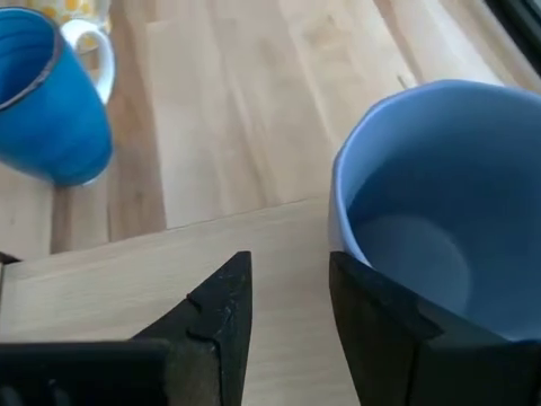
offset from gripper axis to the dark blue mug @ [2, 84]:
Left 7.7 inches and up 1.8 inches.
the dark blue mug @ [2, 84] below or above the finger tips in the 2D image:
Above.
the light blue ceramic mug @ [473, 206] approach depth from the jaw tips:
2.0 inches.
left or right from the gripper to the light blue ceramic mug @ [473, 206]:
Right.
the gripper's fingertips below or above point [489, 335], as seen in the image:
Above.
